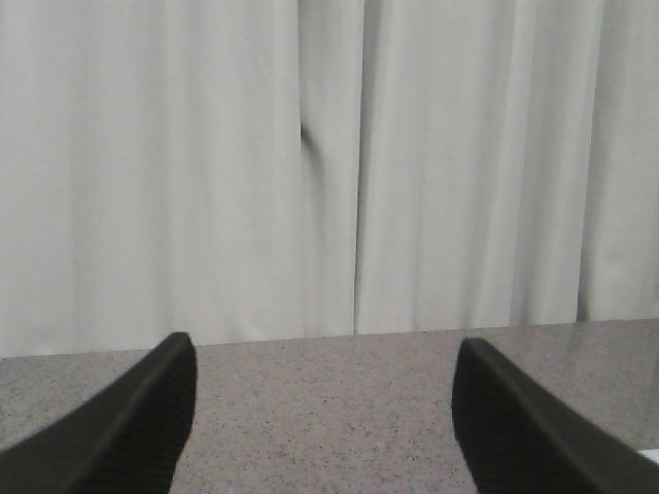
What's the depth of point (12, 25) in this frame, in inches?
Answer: ~20.1in
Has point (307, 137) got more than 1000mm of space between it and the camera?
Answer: nope
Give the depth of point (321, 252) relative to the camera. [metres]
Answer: ~0.682m
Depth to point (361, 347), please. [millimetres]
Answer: ~676mm
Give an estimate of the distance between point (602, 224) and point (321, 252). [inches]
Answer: ~19.2in
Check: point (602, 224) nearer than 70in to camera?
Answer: yep
